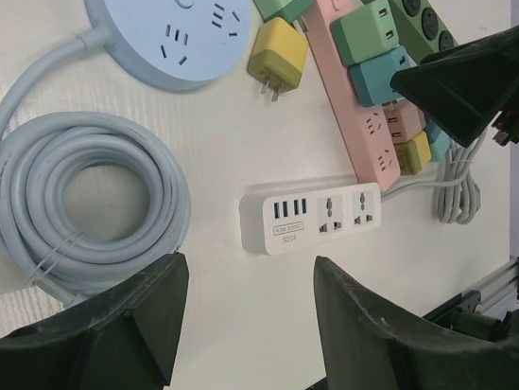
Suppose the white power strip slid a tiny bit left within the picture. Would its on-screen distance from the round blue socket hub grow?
No.
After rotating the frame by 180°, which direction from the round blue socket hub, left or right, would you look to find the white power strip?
Left.
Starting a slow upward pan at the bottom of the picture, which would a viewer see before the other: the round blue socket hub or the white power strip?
The white power strip.
